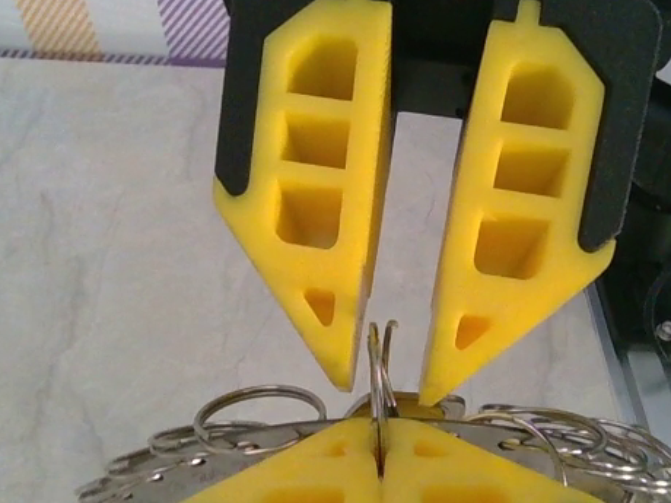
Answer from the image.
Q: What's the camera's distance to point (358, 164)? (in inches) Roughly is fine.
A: Approximately 4in
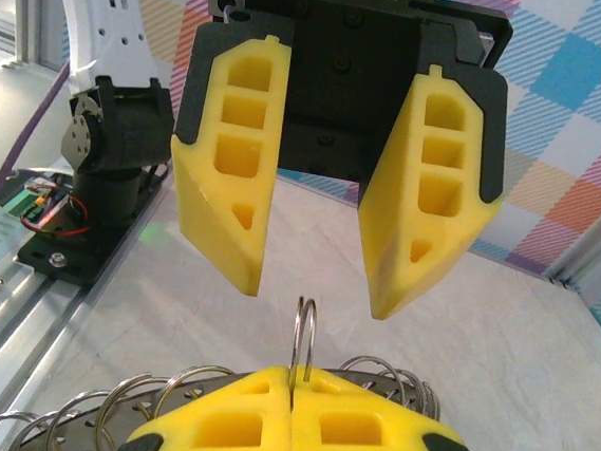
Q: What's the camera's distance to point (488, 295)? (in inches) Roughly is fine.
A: Approximately 24in
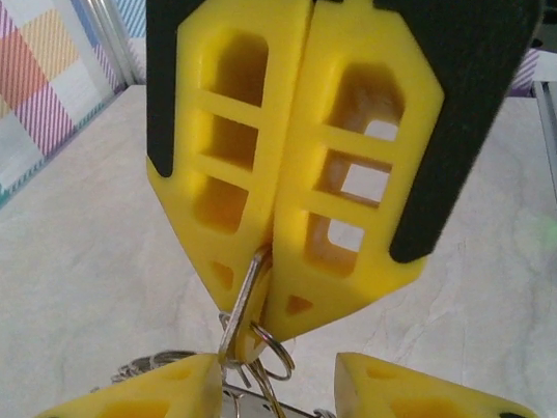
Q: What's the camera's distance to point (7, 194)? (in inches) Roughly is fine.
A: Approximately 25in
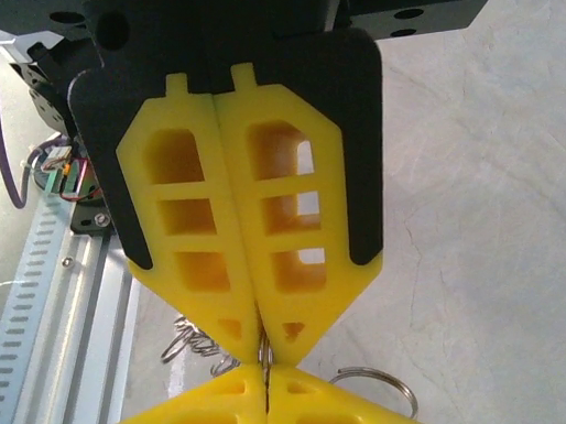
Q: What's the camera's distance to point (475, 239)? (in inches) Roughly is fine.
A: Approximately 14in
